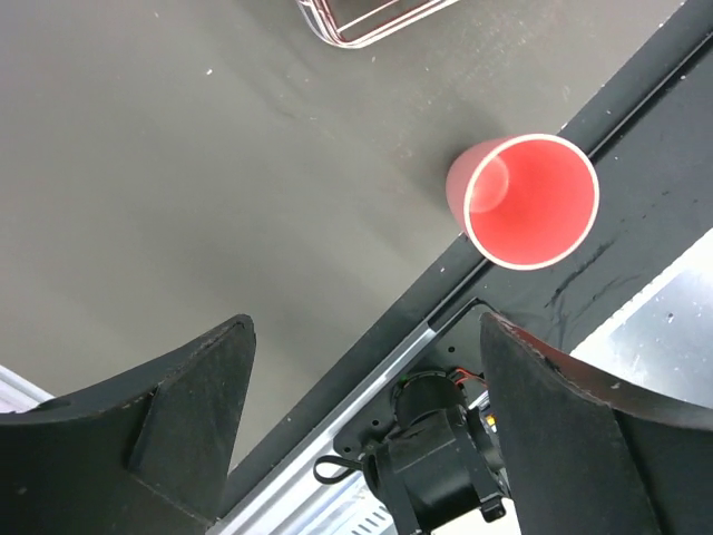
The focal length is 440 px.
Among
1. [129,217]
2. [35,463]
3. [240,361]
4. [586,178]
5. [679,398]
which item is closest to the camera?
[35,463]

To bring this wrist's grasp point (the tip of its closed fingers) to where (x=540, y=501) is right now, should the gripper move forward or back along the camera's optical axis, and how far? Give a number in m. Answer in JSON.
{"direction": "back", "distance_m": 0.053}

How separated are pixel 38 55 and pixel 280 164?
0.182 meters

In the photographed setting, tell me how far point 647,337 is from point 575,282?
9.4 cm

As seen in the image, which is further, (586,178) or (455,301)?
(455,301)

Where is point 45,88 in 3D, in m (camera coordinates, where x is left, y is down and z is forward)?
(0.229, -0.130, 0.311)

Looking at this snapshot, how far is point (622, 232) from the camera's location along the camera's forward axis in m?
0.360

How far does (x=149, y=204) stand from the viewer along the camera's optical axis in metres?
0.341

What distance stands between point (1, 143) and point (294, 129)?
0.219m

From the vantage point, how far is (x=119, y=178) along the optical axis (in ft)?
1.095

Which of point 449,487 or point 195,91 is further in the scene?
point 195,91

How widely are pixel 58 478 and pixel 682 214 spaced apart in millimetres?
434

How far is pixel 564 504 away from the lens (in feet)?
0.277

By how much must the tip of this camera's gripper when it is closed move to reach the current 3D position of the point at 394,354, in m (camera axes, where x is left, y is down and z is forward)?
(-0.029, 0.061, 0.253)

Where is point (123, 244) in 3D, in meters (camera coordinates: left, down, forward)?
(0.194, -0.019, 0.351)

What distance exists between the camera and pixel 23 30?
0.299 meters

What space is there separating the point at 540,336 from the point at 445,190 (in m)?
0.158

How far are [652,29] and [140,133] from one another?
387 mm

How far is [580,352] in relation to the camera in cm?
39.5

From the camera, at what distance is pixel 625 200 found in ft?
1.157

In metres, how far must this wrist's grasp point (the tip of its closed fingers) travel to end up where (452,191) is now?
0.168

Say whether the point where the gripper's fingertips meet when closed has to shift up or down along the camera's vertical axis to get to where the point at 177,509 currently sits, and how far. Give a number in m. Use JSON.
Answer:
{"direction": "down", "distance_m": 0.032}

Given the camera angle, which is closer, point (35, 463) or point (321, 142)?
point (35, 463)

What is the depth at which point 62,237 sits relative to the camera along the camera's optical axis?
1.137 ft

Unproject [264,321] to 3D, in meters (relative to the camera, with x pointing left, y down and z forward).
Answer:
(0.085, 0.046, 0.379)

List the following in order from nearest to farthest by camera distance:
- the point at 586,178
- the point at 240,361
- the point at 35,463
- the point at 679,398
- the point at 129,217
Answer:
the point at 35,463, the point at 240,361, the point at 586,178, the point at 129,217, the point at 679,398

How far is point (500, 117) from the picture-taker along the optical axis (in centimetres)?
33.2
